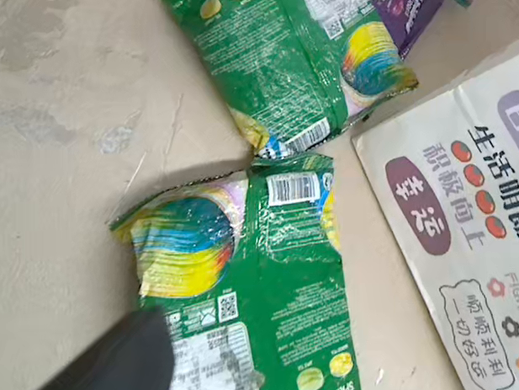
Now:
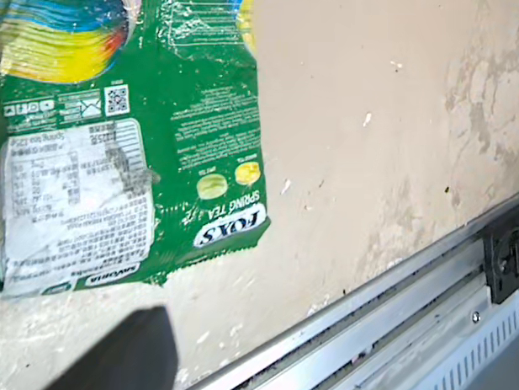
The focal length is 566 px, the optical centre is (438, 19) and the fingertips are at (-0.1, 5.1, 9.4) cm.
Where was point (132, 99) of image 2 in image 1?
[240, 304]
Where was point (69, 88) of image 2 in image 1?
[191, 300]
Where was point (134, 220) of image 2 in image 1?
out of view
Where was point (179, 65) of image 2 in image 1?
[276, 268]
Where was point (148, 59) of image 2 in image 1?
[251, 267]
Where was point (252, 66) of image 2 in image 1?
[338, 260]
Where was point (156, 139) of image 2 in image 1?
[261, 339]
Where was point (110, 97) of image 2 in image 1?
[222, 304]
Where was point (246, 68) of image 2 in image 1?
[333, 263]
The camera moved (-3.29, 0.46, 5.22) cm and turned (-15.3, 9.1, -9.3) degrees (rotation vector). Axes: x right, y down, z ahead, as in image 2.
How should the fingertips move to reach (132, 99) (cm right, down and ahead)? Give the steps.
In image 1: (240, 304)
Lens distortion: small
With the camera's turn undone = (240, 304) rotated by (15.3, -9.1, 9.3) degrees = (123, 106)
Disparity in x = 123 - 132 = -9 px, too small to triangulate
Estimated depth: about 26.2 cm
Right of the camera: about -14.1 cm
Down from the camera: about 3.5 cm
From the fingertips = (right, down, depth) - fingertips = (-14.1, 3.5, 26.2) - (-0.1, 5.1, 9.4) = (-14.0, -1.6, 16.8) cm
Is that point where the fingertips would close? no
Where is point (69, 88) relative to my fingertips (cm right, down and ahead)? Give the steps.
In image 1: (191, 300)
Lens distortion: small
With the camera's turn undone = (191, 300) rotated by (15.3, -9.1, 9.3) degrees = (70, 97)
Disparity in y = 97 - 88 = 9 px, too small to triangulate
Estimated depth: about 23.6 cm
Right of the camera: about -15.4 cm
Down from the camera: about 2.7 cm
From the fingertips = (right, down, depth) - fingertips = (-15.4, 2.7, 23.6) - (-0.1, 5.1, 9.4) = (-15.3, -2.4, 14.2) cm
Is that point where the fingertips would close? no
